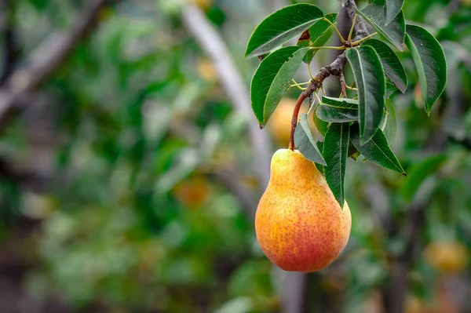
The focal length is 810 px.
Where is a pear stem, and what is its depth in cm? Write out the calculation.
Pixel: (295, 118)
Endpoints: (289, 148), (309, 84)
Size in the image = sqrt((309 - 289)**2 + (148 - 84)**2) = 67 px
Physical size ~ 5.5 cm
Depth = focal length * physical size / size in the image = 810 * 5.5 / 67 = 66.5 cm
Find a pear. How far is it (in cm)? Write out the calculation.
Pixel: (301, 216)
Endpoints: (285, 149), (313, 270)
Size in the image = sqrt((313 - 285)**2 + (270 - 149)**2) = 124 px
Physical size ~ 10.7 cm
Depth = focal length * physical size / size in the image = 810 * 10.7 / 124 = 69.9 cm
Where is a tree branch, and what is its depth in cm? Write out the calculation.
Pixel: (231, 85)
Endpoints: (190, 5), (267, 183)
Size in the image = sqrt((267 - 190)**2 + (183 - 5)**2) = 194 px
Physical size ~ 33.7 cm
Depth = focal length * physical size / size in the image = 810 * 33.7 / 194 = 140.7 cm
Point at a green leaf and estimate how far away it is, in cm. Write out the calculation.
Pixel: (368, 89)
Endpoints: (364, 45), (372, 136)
Size in the image = sqrt((372 - 364)**2 + (136 - 45)**2) = 91 px
Physical size ~ 7.0 cm
Depth = focal length * physical size / size in the image = 810 * 7.0 / 91 = 62.3 cm
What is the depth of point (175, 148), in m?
1.48
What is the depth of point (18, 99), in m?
1.86
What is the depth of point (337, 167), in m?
0.67
